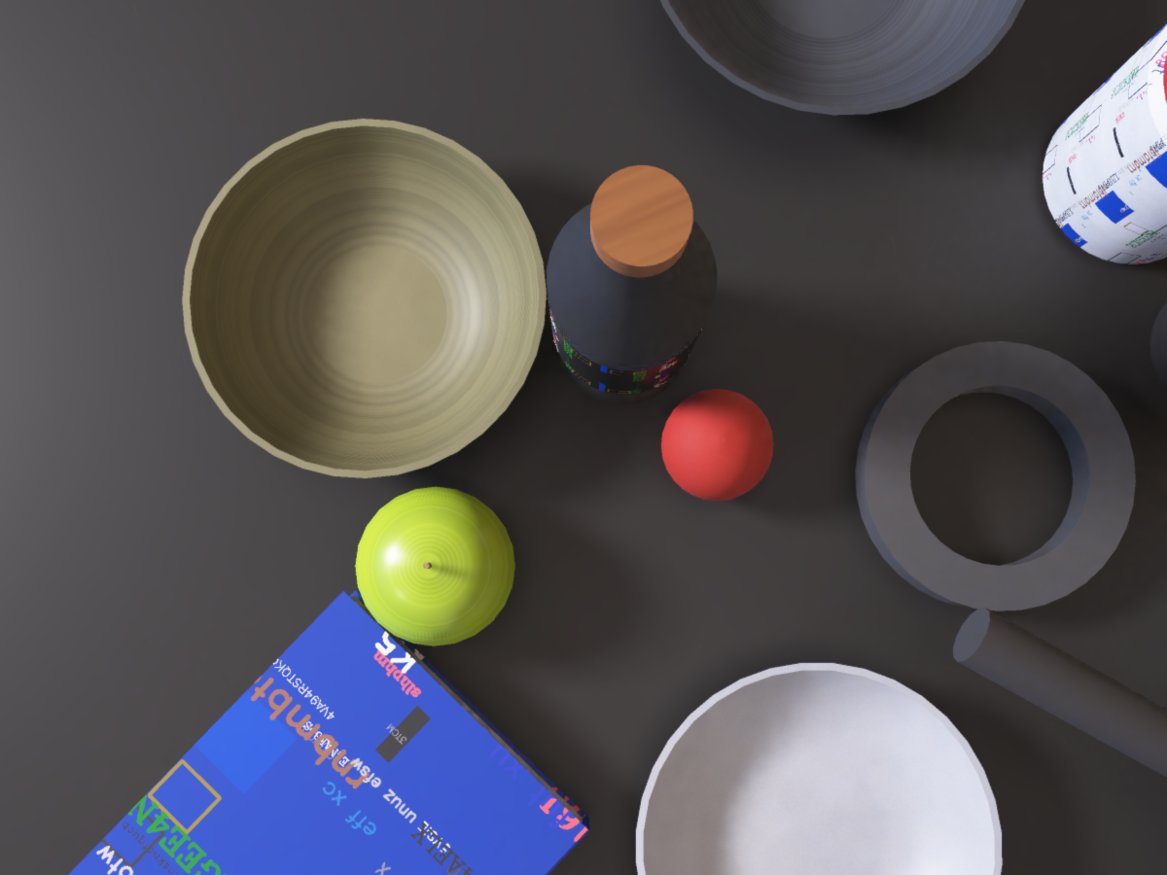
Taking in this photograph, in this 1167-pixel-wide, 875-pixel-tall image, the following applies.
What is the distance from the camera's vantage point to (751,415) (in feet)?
2.10

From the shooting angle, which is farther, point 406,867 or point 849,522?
point 849,522

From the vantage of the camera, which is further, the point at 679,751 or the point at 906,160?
the point at 906,160

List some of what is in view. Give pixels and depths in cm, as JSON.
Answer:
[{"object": "bottle", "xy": [630, 287], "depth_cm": 48.5}]

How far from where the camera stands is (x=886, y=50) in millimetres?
686

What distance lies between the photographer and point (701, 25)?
2.196ft

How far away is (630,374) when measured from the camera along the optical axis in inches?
22.76

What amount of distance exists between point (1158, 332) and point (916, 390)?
0.11 m

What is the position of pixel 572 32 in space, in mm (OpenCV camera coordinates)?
(-5, -181, 695)

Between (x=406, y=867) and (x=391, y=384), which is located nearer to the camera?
(x=406, y=867)

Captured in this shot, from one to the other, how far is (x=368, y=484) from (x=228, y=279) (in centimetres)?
10.6

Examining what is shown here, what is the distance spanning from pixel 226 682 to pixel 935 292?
1.157 feet

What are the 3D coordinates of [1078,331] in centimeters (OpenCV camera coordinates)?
(21.8, -4.7, 68.3)

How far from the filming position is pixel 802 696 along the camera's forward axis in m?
0.65

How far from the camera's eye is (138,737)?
0.67 m

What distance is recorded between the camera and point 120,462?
0.68 metres

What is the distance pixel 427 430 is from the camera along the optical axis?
0.66 m
